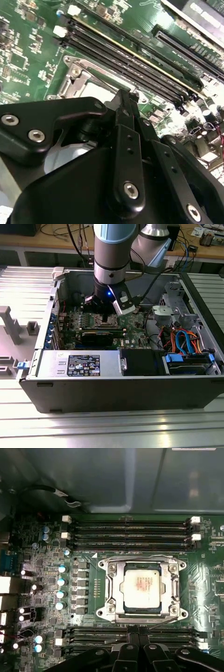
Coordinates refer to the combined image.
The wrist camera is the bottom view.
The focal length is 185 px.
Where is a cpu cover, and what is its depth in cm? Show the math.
Position in the image: (113, 588)
Endpoints: (105, 589), (179, 588)
Apparent size = sqrt((179 - 105)**2 + (589 - 588)**2) = 74 px
Physical size ~ 8.3 cm
Distance from the camera = focal length * physical size / apparent size = 185 * 8.3 / 74 = 20.8 cm
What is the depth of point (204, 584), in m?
0.212
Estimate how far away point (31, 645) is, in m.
0.204
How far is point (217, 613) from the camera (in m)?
0.207
